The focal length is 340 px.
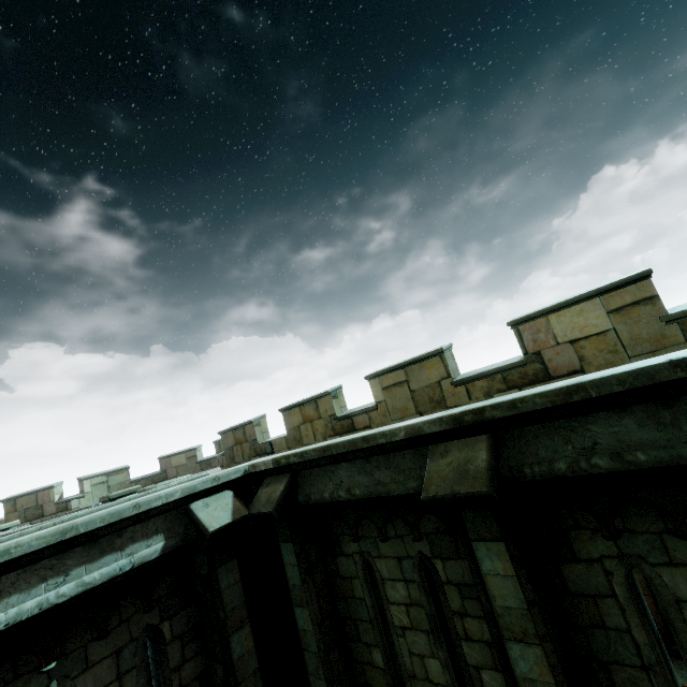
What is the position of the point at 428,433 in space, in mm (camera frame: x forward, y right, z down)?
(3996, 993, 1043)

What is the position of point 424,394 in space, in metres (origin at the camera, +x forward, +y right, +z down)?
(8.21, 1.94, 1.22)

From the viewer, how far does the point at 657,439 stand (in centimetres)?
288

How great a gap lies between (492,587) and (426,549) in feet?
3.47

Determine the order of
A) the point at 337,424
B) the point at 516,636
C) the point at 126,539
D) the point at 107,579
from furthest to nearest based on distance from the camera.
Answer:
the point at 337,424 → the point at 126,539 → the point at 107,579 → the point at 516,636

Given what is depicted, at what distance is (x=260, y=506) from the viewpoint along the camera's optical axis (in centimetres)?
537

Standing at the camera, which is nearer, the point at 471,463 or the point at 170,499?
the point at 471,463

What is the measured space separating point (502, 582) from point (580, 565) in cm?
78

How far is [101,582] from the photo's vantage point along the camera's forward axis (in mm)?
4336

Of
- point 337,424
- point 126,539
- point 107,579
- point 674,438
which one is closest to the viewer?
point 674,438

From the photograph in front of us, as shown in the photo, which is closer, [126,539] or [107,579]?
[107,579]

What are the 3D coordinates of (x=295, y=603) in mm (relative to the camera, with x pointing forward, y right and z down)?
(5312, -739, 4026)

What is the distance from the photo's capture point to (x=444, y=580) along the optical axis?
429cm

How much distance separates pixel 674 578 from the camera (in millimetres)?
2979

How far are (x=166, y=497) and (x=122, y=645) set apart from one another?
70.0 inches

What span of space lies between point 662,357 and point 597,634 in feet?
8.98

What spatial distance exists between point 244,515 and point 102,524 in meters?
1.85

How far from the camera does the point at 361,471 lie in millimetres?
4805

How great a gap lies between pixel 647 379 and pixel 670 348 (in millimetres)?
3909

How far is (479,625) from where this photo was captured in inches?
158

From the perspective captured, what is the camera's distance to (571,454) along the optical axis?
128 inches

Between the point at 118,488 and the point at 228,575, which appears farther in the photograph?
the point at 118,488

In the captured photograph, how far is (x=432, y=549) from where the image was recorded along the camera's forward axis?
438 centimetres
